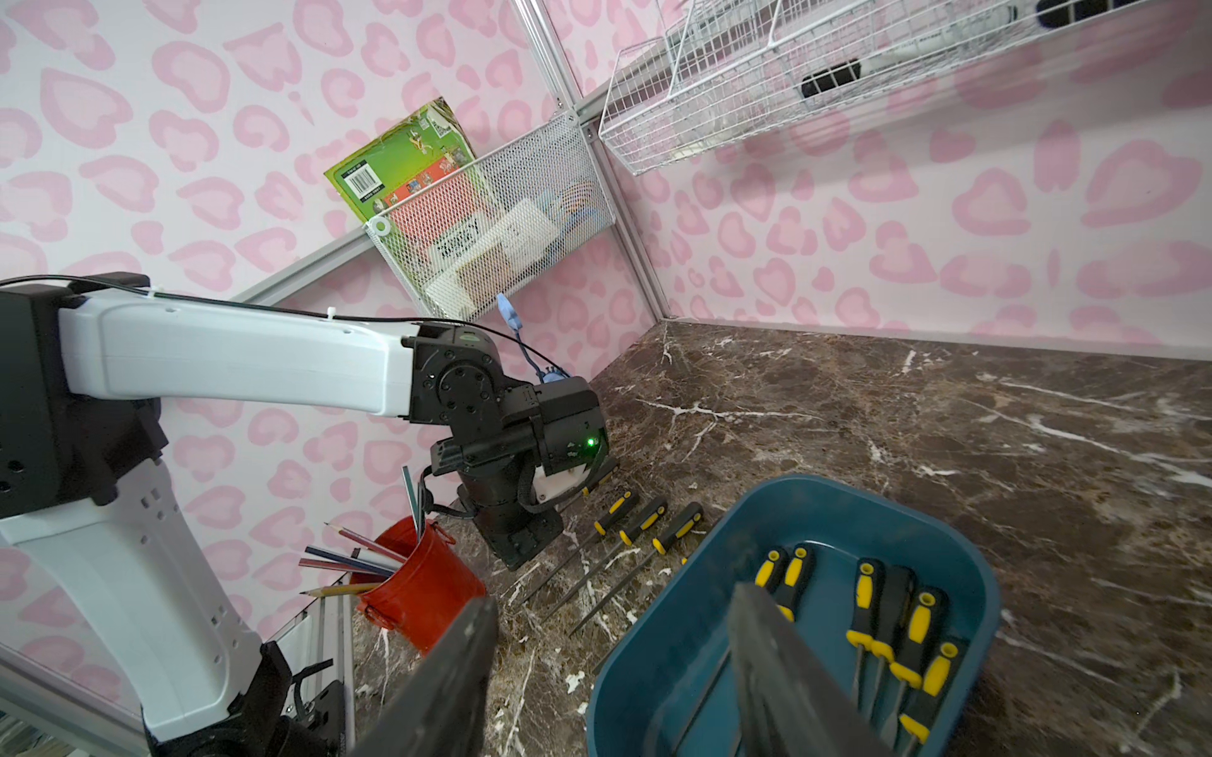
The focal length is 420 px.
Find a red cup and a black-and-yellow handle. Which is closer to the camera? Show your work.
Red cup: at (414, 605), depth ≈ 43.7 cm
Black-and-yellow handle: at (928, 616), depth ≈ 27.3 cm
Compare the depths: 27.3 < 43.7
Closer to the camera: black-and-yellow handle
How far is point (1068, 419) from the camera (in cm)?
34.6
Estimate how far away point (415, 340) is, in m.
0.294
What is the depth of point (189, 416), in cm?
57.0
